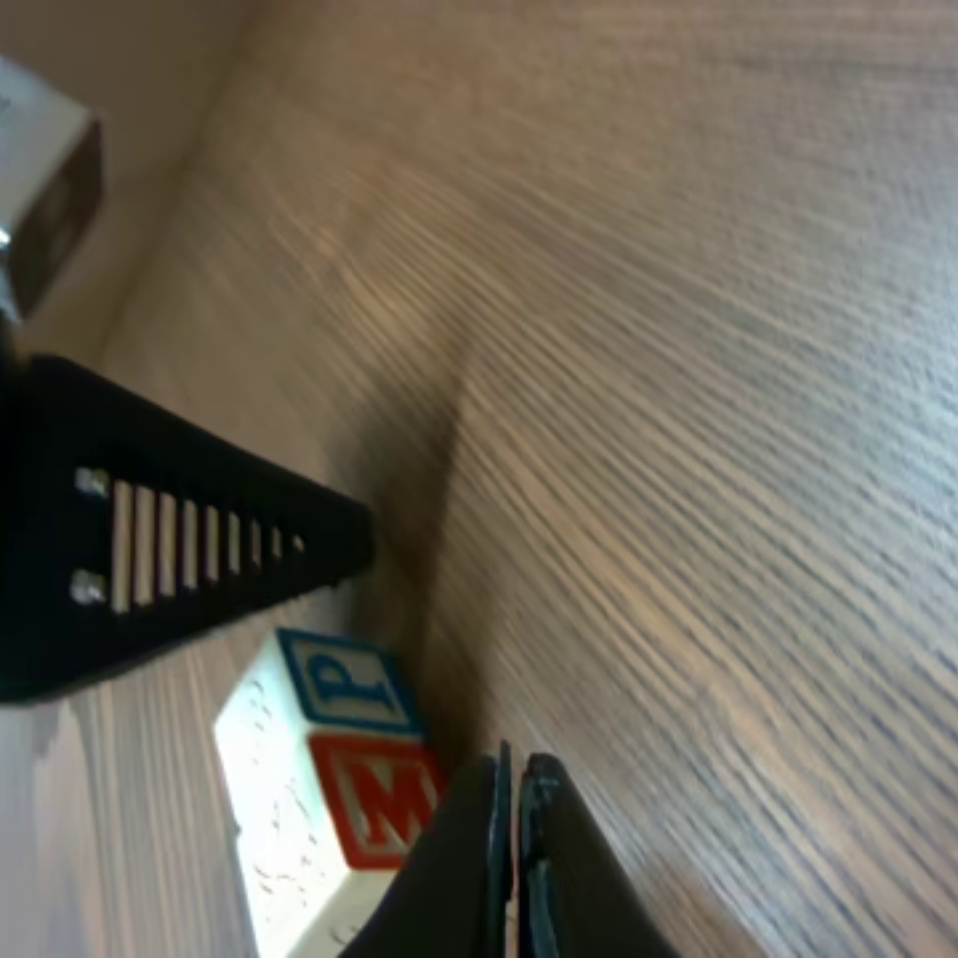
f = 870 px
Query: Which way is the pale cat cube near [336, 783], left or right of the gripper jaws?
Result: Left
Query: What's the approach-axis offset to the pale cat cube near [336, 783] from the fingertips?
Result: Roughly 4.7 cm
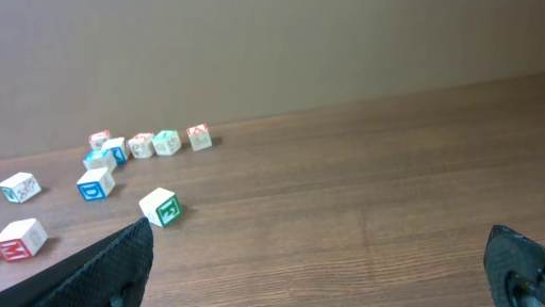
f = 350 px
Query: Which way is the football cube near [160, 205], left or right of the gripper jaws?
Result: Left
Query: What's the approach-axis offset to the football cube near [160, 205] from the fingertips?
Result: Roughly 23.8 cm
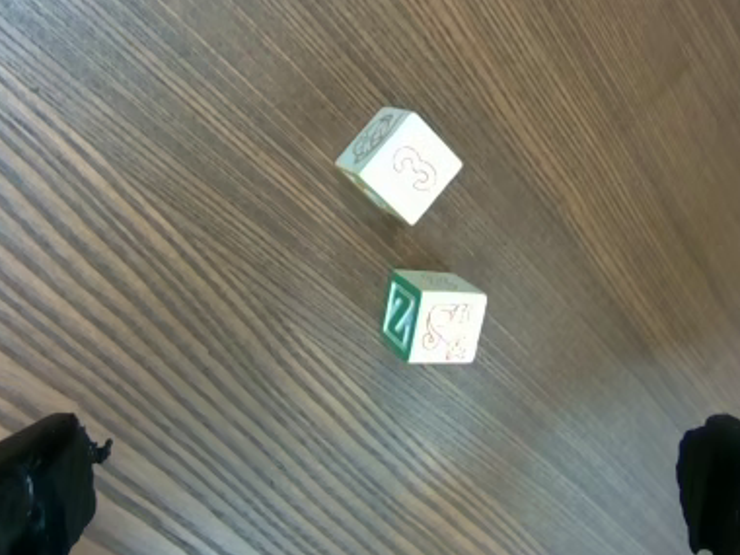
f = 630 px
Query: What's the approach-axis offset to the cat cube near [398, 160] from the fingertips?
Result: Roughly 13.9 cm
